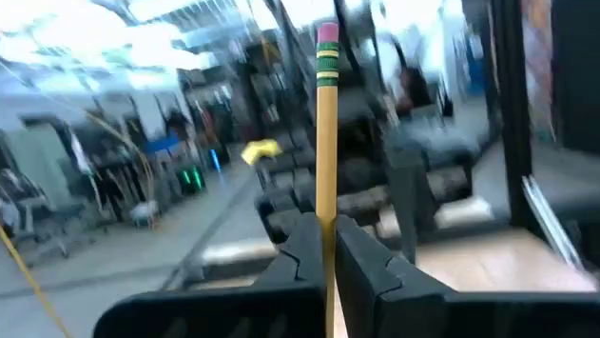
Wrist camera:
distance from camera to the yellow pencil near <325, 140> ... 3.9 inches
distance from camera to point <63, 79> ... 166.9 inches
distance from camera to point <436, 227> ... 25.7 inches
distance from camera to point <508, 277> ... 18.9 inches
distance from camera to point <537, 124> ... 126.0 inches
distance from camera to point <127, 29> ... 171.7 inches
